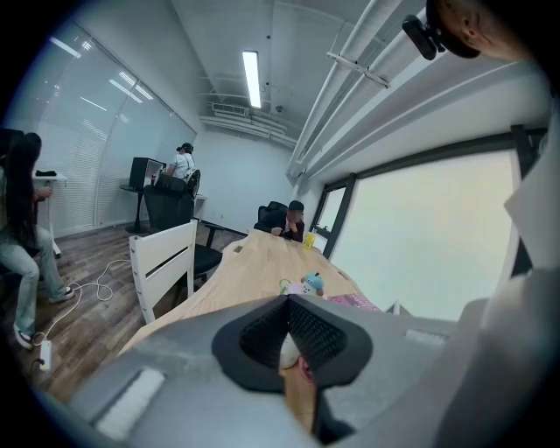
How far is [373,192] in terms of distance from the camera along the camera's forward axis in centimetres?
120.7

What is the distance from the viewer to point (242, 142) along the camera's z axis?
3.236 m

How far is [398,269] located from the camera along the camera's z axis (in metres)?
0.740

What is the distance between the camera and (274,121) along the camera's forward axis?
2.760m

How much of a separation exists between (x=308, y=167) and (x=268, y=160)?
132.4 cm

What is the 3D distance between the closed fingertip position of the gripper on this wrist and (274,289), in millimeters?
385

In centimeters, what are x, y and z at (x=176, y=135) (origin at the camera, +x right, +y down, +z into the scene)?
(-248.6, -214.5, 219.7)

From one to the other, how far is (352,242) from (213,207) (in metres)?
3.445

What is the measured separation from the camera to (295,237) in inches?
60.28

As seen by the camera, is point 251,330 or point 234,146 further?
point 234,146

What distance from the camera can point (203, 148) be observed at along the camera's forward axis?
10.233ft

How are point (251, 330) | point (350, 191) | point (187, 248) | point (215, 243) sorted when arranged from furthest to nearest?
1. point (215, 243)
2. point (350, 191)
3. point (187, 248)
4. point (251, 330)

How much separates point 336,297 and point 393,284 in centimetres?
66.8

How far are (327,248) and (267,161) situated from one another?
2.882 metres

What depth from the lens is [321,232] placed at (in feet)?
6.755

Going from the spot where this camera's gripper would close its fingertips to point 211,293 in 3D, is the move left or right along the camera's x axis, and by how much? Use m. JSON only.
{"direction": "left", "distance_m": 0.210}

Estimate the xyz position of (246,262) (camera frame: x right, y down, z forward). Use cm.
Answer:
(-16.8, 16.6, 58.2)

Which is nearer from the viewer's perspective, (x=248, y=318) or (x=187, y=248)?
(x=248, y=318)

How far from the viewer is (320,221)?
236.0cm

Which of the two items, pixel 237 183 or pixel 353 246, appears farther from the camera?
pixel 237 183

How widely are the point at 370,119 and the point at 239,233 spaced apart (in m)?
3.535

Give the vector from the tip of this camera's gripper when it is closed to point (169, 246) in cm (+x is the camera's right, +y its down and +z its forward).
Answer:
(-39.9, 1.3, 25.9)

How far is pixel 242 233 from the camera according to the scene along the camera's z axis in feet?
11.679

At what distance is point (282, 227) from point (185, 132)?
3538 millimetres

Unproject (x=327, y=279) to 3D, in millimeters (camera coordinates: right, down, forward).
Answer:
(243, 287, 670)

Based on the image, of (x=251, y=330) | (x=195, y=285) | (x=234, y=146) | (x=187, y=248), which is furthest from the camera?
(x=234, y=146)

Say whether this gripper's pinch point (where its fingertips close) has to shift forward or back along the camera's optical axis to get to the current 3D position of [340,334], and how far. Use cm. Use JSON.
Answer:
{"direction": "back", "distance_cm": 5.4}
